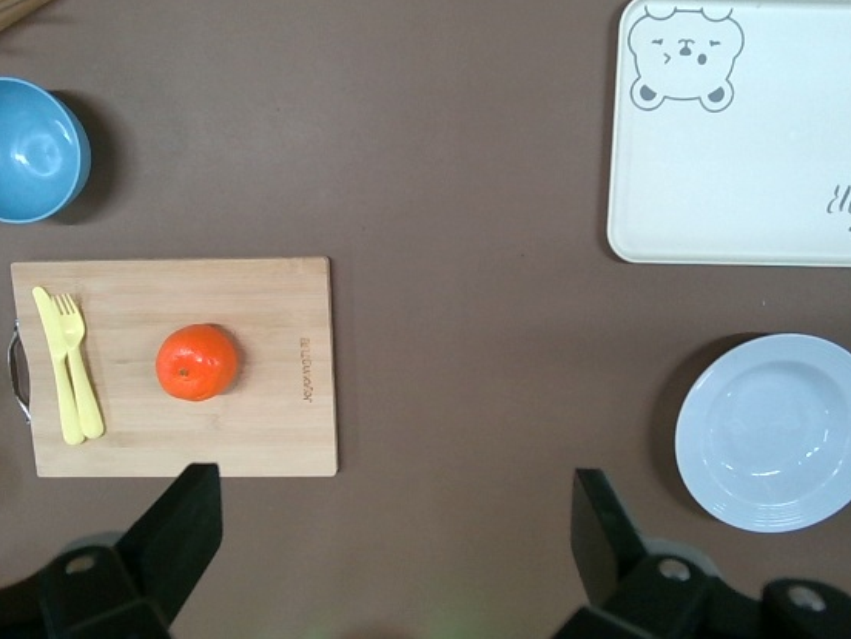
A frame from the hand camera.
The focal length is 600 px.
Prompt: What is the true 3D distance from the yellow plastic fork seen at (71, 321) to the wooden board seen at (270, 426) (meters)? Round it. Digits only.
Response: 0.23

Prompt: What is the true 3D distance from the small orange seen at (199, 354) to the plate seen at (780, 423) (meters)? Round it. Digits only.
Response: 0.61

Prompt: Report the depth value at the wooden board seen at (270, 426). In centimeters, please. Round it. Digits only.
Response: 64

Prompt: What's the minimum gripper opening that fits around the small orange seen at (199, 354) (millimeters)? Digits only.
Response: 76

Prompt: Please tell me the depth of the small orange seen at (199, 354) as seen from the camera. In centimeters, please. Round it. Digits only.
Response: 57

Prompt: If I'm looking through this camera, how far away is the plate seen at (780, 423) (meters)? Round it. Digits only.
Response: 0.65

